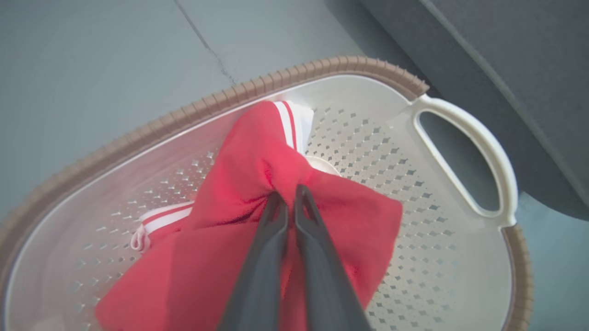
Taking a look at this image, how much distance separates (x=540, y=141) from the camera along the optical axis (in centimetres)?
22.9

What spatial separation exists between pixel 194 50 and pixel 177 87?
2.82 inches

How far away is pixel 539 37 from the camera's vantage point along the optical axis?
188mm

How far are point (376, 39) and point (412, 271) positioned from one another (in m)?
0.339

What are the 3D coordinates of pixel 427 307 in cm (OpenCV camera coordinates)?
(10.8, 10.8, 17.8)

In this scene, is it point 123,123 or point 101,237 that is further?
point 123,123

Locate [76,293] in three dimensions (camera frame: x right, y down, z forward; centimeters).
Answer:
(-16.5, 9.0, 15.9)

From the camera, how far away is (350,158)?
0.769ft

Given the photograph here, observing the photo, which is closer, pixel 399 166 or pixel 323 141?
pixel 399 166

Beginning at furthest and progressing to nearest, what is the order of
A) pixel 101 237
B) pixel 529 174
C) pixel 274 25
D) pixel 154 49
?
pixel 274 25 → pixel 154 49 → pixel 529 174 → pixel 101 237

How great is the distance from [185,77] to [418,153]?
32.5cm

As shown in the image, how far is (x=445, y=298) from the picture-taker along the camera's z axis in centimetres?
17.2

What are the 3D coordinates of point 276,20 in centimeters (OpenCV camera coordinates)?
(-3.2, -27.2, 38.7)

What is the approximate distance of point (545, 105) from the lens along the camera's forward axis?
0.692 ft

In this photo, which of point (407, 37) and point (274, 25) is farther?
point (274, 25)

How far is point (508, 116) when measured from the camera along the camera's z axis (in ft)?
0.792

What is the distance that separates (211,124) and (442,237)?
211mm

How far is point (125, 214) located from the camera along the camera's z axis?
186 mm

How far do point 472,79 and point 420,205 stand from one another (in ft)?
0.569

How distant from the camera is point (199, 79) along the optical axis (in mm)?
330

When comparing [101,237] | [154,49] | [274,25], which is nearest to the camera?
[101,237]

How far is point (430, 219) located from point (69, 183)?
26.8 centimetres

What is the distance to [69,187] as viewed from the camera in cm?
13.3
